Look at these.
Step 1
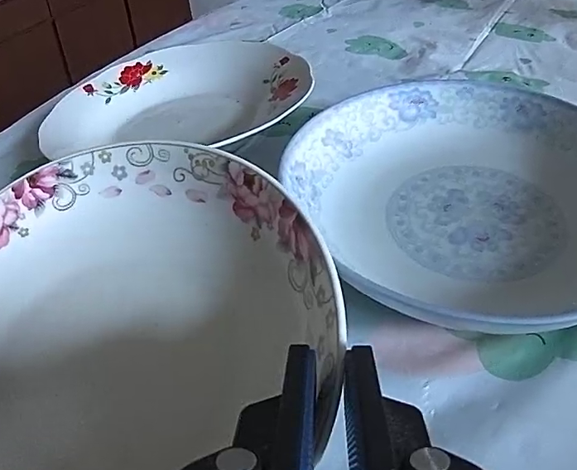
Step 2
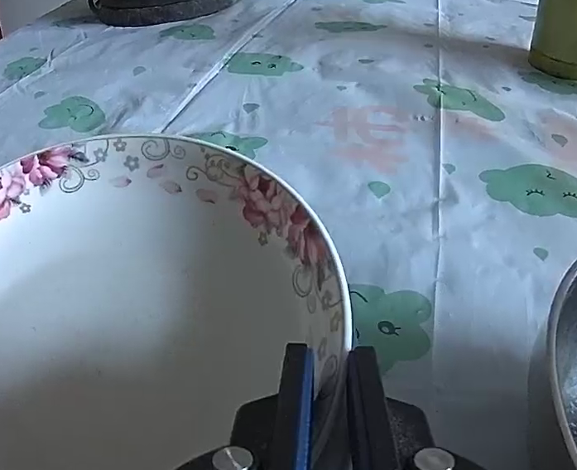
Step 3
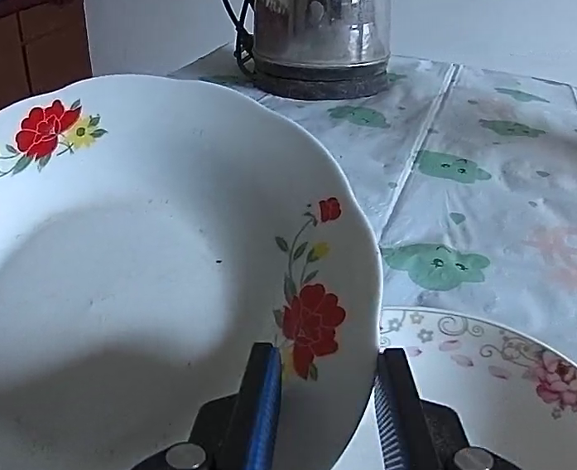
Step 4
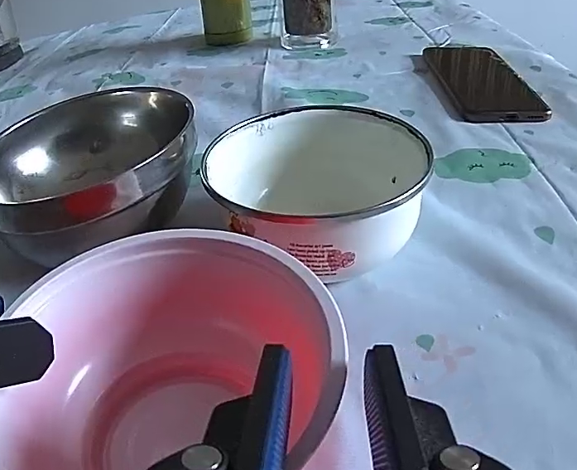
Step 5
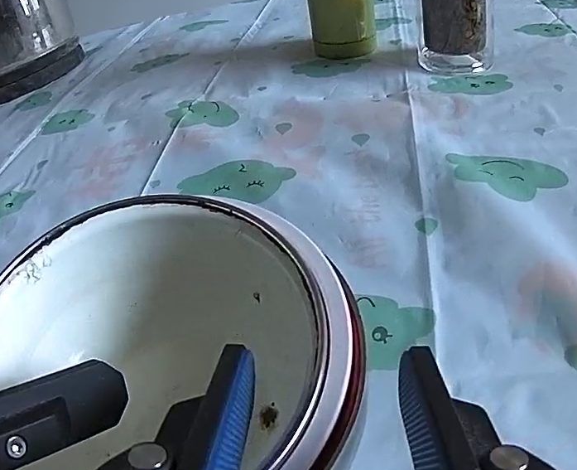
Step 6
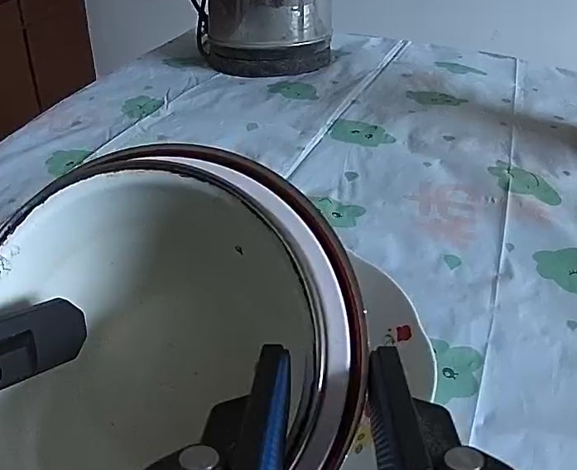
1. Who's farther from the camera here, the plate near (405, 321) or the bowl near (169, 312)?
The plate.
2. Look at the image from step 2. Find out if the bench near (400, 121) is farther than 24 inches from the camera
No.
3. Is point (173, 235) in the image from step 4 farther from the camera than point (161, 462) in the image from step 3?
Yes.
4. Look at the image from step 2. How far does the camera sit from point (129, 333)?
6.8 inches.
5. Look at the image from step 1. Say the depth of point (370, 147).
10.1 inches.
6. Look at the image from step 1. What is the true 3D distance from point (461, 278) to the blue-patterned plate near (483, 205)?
2.0 inches.
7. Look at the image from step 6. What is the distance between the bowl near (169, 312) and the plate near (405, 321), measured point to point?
4.2 inches.
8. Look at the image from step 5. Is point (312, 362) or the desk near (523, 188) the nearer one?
Point (312, 362).
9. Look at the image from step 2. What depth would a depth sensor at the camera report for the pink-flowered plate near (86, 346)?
6.7 inches.
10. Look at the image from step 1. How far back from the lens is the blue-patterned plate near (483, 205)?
8.8 inches.
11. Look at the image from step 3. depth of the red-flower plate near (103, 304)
6.5 inches.
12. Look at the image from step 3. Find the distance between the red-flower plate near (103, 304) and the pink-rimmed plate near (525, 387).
6.5 inches.
